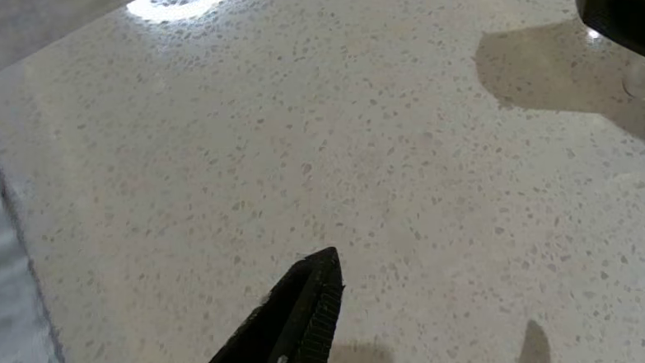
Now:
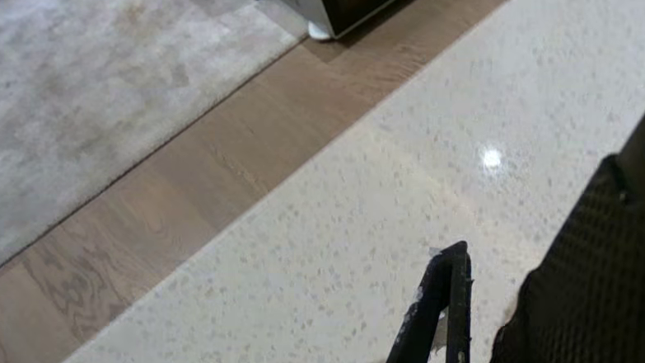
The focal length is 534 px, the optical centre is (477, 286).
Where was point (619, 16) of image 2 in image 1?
out of view
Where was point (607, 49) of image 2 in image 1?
out of view
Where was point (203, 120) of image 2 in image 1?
out of view
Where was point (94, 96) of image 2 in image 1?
out of view
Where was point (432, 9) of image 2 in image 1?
out of view
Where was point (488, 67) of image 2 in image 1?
out of view
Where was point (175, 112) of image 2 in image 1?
out of view
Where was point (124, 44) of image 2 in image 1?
out of view
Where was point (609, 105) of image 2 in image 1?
out of view
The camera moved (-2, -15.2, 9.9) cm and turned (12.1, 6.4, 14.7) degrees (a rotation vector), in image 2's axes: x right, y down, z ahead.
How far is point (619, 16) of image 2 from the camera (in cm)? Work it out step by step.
In image 1: out of view, so can't triangulate
Depth ≈ 31.5 cm
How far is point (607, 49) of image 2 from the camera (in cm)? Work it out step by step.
In image 1: out of view, so can't triangulate
Depth ≈ 30.5 cm
